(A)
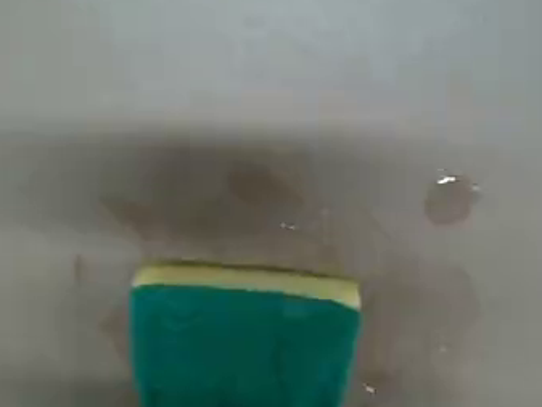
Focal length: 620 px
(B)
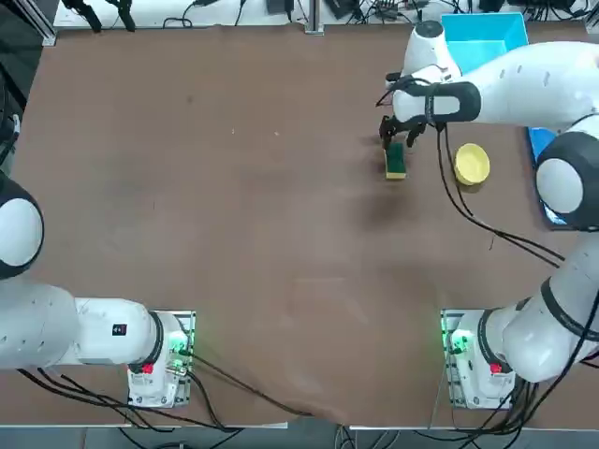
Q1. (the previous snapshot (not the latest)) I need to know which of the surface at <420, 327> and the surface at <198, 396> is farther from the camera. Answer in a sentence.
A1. The surface at <420, 327> sits farther back.

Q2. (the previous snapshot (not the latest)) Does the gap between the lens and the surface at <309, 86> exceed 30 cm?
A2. Nope

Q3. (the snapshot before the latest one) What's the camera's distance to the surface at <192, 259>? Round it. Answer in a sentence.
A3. That's 20 cm.

